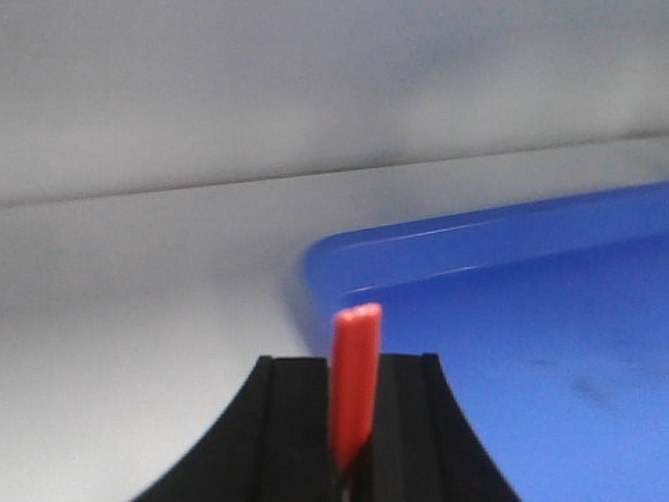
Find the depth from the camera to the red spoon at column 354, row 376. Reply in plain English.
From where the picture was taken, the red spoon at column 354, row 376 is about 8.6 centimetres away.
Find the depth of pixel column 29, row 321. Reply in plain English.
From where the picture was taken, pixel column 29, row 321 is about 36.0 centimetres away.
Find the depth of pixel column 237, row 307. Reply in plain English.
From where the picture was taken, pixel column 237, row 307 is about 37.4 centimetres away.
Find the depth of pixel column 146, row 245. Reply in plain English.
From where the picture was taken, pixel column 146, row 245 is about 42.3 centimetres away.
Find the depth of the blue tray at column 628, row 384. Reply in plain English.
From where the picture was taken, the blue tray at column 628, row 384 is about 33.5 centimetres away.
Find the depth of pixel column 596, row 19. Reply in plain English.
From where the picture was taken, pixel column 596, row 19 is about 53.9 centimetres away.
